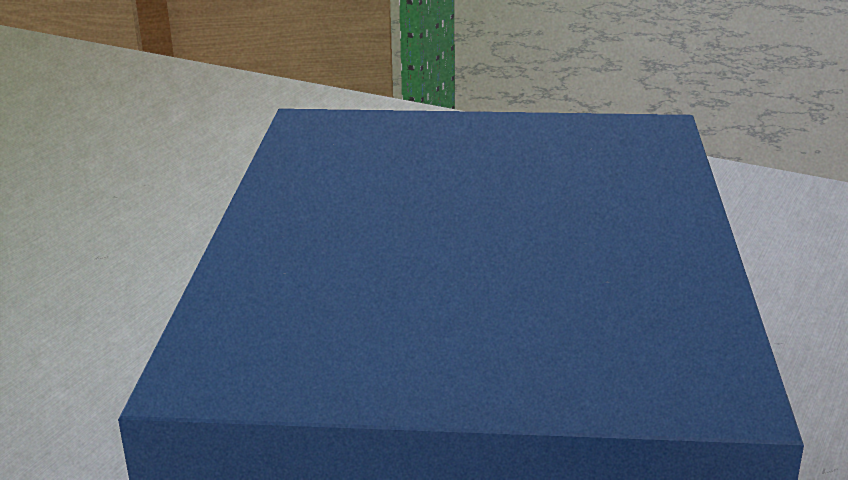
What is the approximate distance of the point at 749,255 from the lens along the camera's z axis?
473 millimetres

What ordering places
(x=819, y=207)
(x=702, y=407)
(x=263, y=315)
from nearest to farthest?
(x=702, y=407) → (x=263, y=315) → (x=819, y=207)

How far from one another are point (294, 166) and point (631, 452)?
222 millimetres

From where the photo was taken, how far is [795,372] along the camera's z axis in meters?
0.399

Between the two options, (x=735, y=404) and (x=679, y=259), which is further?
(x=679, y=259)

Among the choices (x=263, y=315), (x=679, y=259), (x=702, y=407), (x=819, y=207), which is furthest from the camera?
(x=819, y=207)

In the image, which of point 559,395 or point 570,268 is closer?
point 559,395

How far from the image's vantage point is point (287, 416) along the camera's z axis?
335 millimetres

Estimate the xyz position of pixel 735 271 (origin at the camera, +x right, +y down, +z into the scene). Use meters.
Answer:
(0.112, 0.011, 0.405)

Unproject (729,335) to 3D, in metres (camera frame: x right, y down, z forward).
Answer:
(0.100, 0.031, 0.369)

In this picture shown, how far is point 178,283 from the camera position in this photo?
46.1 cm

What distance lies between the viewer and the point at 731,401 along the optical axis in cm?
33.8

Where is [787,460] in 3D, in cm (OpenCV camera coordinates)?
(10.5, 6.3, 32.3)

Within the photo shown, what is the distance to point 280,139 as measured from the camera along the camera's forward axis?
0.517 m

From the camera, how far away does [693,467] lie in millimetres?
327

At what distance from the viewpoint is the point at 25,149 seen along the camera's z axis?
583mm

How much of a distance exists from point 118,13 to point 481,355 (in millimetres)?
1688

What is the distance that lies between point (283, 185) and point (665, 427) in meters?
0.211

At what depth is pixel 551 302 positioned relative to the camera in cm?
38.9

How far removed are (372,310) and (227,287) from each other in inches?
2.17

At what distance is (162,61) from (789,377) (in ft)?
1.474

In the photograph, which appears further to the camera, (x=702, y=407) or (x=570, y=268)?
(x=570, y=268)

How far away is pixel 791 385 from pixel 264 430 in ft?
0.608
